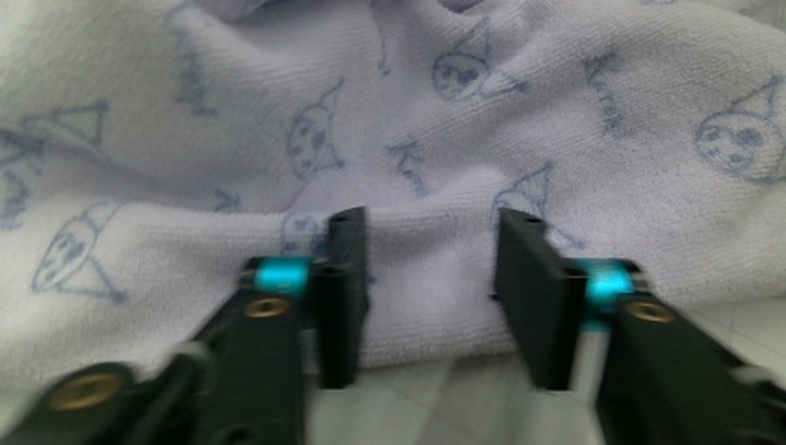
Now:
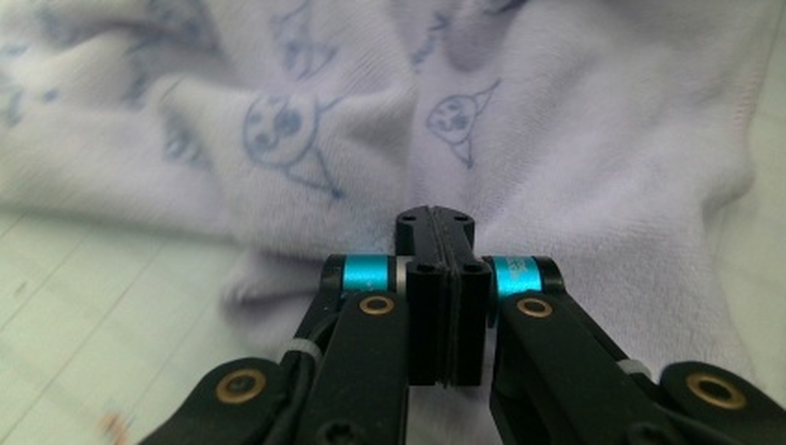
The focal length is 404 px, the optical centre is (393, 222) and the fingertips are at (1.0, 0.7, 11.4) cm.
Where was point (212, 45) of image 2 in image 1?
[105, 158]
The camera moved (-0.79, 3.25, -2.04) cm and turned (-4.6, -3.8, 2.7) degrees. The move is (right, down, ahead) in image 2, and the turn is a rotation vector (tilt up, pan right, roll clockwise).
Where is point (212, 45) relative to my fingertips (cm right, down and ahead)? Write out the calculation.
Match in image 1: (105, 158)
Lens distortion: small
Corrected for the turn = (105, 158) rotated by (4.6, 3.8, -2.7) degrees = (137, 141)
Shift in y = 141 - 45 = 96 px
Pixels from centre = 141 - 222 = -81 px
Depth = (focal length · move down - pixels from centre · move ahead) / shift = (404 · 3.25 - (-81) · (-2.04)) / 96 = (1313 - 165.24) / 96 = 1147.76 / 96 = 12.0 cm
Right of the camera = (x - centre x) · depth / focal length = (212 - 393) · 12.0 / 404 = -5.4 cm
Down from the camera = (y - centre y) · depth / focal length = (45 - 222) · 12.0 / 404 = -5.3 cm
Offset = (right, down, depth) - fingertips = (-5.4, -5.3, 12.0) - (1.0, 0.7, 11.4) = (-6.4, -6.0, 0.6) cm
If I closed now, would that point be between the fingertips? no
